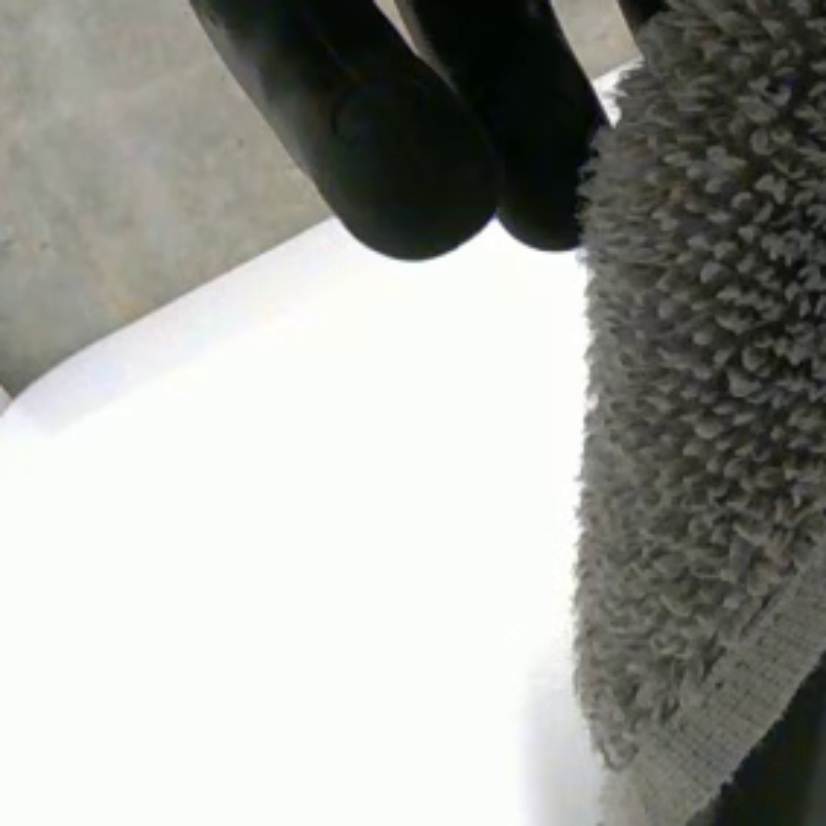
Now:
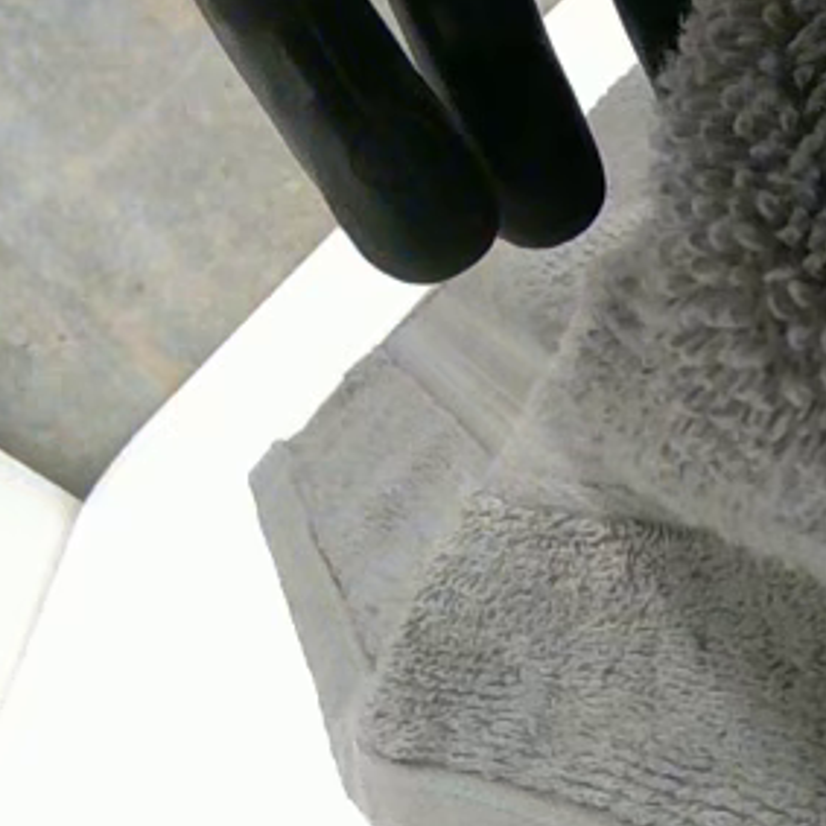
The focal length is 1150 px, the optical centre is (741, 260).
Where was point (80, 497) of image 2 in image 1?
[11, 393]
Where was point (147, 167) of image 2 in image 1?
[171, 119]
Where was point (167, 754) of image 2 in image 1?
[30, 674]
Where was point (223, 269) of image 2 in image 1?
[208, 228]
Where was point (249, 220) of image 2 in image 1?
[246, 192]
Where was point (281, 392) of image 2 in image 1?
[226, 367]
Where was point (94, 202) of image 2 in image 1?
[114, 136]
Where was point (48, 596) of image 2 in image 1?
out of view
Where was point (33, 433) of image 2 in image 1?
out of view
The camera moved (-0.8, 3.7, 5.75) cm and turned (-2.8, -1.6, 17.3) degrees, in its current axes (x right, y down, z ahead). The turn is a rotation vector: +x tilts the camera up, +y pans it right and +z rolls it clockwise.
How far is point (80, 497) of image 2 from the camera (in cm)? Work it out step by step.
Match in image 1: (11, 393)
Lens distortion: too large to triangulate
Depth by eye ≈ 67.7 cm
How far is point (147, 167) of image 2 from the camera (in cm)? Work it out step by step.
Match in image 1: (171, 119)
Lens distortion: small
Corrected for the turn = (171, 119) rotated by (2.8, 1.6, -17.3) degrees = (184, 235)
Disparity in y = 235 - 167 = 68 px
Pixels from centre = 235 - 260 = -25 px
Depth = (focal length * move down - pixels from centre * move ahead) / disparity = (1150 * 3.7 - (-25) * 5.75) / 68 = (4255 - (-143.75)) / 68 = 4398.75 / 68 = 64.7 cm
